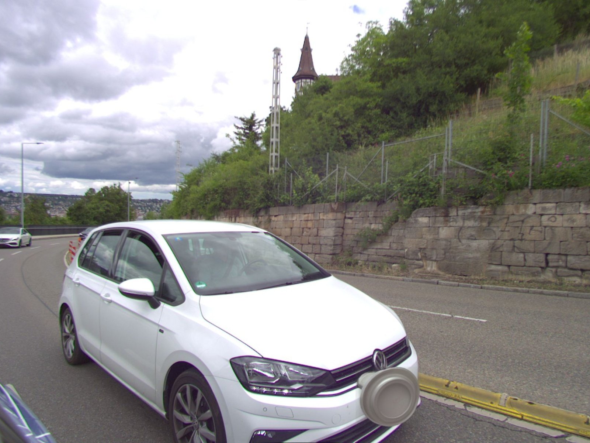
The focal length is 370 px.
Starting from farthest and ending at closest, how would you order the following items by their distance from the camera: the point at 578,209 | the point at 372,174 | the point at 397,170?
the point at 372,174 > the point at 397,170 > the point at 578,209

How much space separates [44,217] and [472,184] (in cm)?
5755

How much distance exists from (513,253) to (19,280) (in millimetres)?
13568

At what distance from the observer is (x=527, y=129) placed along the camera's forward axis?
11.3m

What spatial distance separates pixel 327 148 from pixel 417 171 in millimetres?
7065

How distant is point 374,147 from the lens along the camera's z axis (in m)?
18.7

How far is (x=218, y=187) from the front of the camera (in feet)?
65.8

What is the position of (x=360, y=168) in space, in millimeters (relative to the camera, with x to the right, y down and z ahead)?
(2826, -2225, 15872)

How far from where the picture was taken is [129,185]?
72695 mm

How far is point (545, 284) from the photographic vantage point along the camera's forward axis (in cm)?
813

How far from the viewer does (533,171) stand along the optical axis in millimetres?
8723

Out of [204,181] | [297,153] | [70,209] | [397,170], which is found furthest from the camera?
[70,209]

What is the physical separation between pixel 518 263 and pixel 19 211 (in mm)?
59045

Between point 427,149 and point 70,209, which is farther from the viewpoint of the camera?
point 70,209

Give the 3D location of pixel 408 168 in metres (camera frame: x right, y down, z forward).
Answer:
(3.78, -1.72, 12.21)

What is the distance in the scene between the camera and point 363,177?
15240mm

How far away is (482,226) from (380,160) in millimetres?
6402

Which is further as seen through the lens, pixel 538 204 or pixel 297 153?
pixel 297 153

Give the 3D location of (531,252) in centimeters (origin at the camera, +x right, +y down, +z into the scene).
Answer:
(554, 70, 848)

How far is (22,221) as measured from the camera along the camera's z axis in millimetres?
48490

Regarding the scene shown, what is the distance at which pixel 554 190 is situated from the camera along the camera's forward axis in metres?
8.26

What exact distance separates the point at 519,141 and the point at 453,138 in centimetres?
351
